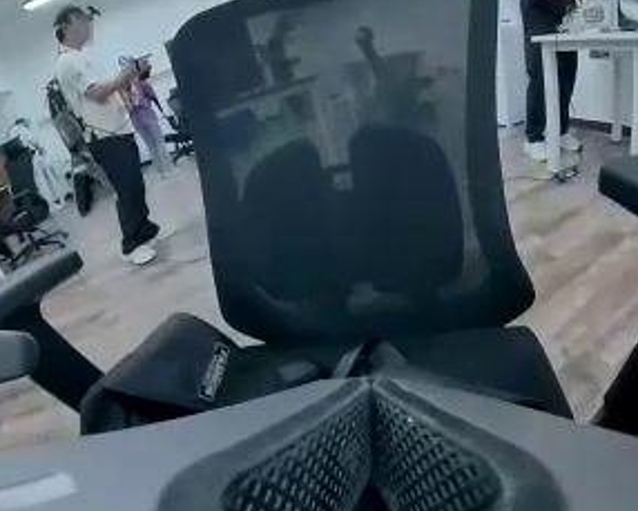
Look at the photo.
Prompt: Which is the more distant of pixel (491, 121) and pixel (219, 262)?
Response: Pixel (219, 262)

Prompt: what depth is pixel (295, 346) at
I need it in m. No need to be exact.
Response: 0.53 metres

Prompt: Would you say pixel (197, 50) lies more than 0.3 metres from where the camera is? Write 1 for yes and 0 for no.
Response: 1

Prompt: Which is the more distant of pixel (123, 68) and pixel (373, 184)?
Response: Pixel (123, 68)

